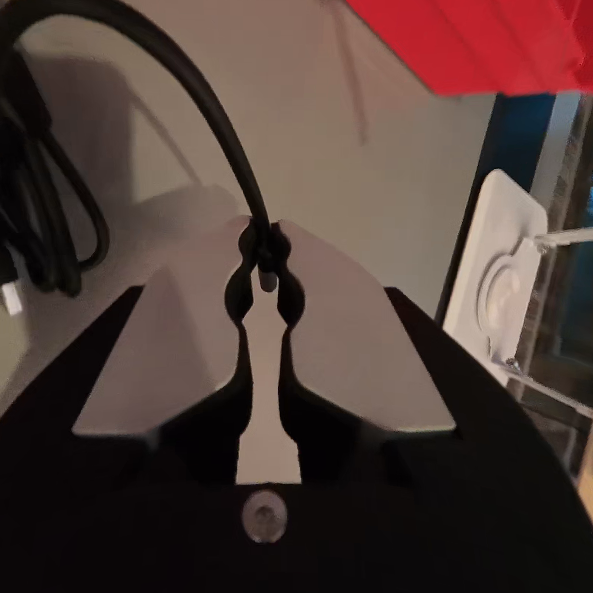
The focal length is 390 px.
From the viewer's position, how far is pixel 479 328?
41.4cm

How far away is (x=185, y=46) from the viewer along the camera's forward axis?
16.8cm

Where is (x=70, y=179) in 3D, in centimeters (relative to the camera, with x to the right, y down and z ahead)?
(-9.5, -5.0, 15.0)

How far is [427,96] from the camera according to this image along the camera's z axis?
0.943 ft

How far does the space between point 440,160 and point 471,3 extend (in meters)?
0.14

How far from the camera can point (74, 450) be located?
63 millimetres

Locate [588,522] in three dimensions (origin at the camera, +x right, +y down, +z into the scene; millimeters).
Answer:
(39, 29, 61)

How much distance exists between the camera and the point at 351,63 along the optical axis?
233 millimetres

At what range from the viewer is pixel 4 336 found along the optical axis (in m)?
0.16

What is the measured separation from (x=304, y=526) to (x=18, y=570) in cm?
3.4

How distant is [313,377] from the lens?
7.6 centimetres

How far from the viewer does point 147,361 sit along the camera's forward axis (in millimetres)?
77

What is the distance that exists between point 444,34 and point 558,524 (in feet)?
0.79

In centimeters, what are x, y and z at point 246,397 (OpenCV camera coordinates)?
(-1.0, 1.8, 7.8)

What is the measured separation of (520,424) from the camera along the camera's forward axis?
0.07 meters
